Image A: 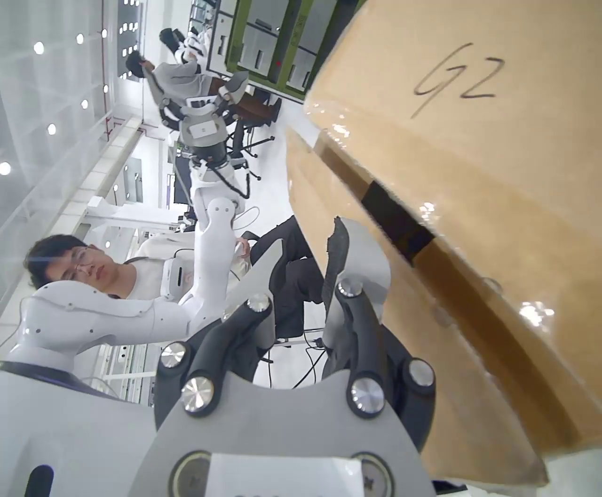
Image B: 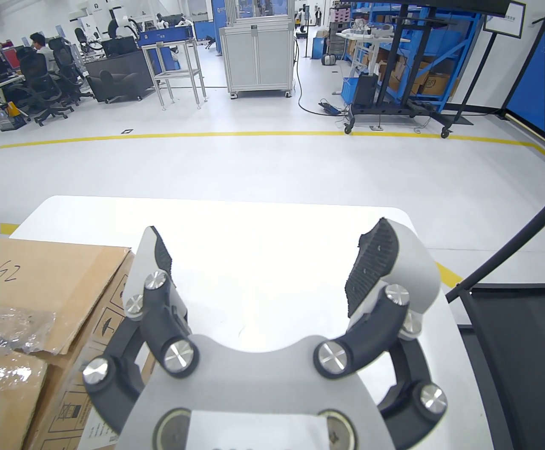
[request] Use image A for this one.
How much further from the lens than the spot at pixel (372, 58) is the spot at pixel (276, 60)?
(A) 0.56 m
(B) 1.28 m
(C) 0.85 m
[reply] B
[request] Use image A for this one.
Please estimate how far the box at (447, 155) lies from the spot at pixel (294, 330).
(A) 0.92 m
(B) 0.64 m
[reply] A
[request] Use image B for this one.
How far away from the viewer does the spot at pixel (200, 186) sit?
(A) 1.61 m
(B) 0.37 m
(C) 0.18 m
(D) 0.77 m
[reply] A
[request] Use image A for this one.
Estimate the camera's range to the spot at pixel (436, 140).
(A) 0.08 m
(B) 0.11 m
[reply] B
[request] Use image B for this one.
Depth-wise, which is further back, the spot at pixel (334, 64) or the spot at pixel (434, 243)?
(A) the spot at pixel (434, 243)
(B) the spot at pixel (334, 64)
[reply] B
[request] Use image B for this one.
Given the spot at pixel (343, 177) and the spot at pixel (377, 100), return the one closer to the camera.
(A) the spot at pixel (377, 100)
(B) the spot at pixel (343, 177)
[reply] B
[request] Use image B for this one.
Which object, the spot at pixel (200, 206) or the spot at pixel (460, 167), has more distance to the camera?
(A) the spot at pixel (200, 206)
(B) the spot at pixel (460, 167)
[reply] B
